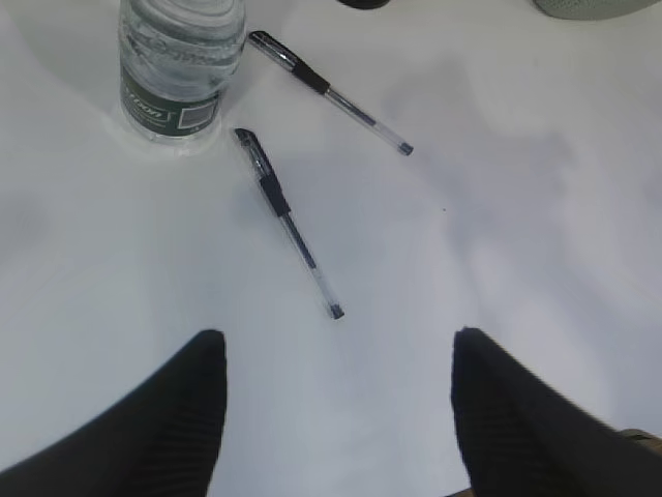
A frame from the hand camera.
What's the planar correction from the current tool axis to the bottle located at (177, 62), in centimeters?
You'd move 7.5 centimeters left and 6.1 centimeters up.
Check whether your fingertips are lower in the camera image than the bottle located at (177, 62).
Yes.
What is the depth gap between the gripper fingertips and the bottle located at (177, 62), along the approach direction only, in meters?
About 0.150 meters, forward only.
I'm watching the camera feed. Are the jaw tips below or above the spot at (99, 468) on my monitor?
In the shot, the jaw tips are above the spot at (99, 468).
